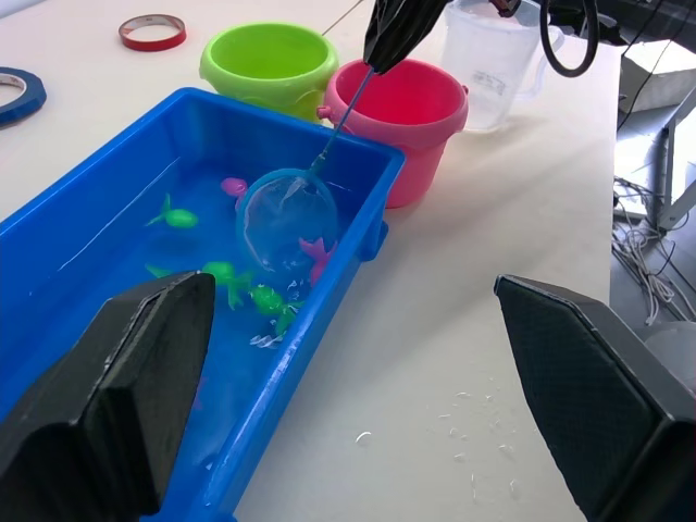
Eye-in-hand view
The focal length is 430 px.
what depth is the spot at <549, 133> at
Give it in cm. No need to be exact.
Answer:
49cm
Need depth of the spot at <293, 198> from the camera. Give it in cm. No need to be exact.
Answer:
30cm
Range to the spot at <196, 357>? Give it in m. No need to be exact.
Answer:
0.08m
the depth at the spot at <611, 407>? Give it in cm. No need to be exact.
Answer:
6cm
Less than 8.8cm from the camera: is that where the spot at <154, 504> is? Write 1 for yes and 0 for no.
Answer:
1
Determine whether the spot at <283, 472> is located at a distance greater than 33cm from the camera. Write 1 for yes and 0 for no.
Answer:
0
